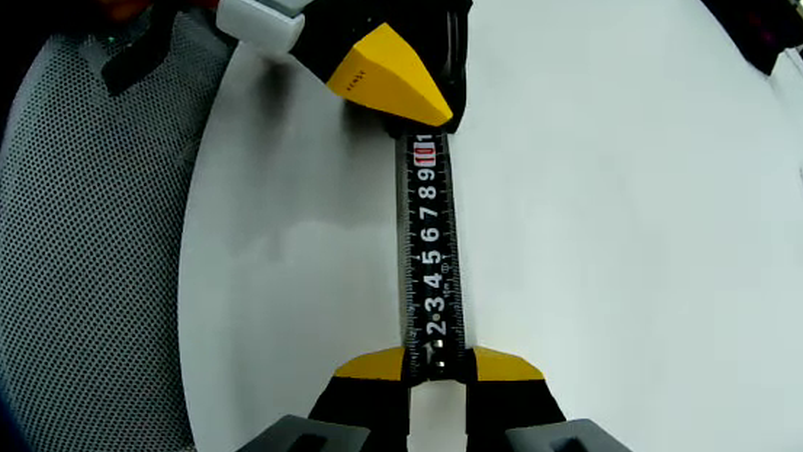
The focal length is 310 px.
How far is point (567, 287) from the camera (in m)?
0.14
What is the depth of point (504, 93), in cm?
17.8
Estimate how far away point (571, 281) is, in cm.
14.0
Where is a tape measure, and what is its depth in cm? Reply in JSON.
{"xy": [430, 276], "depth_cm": 12.0}
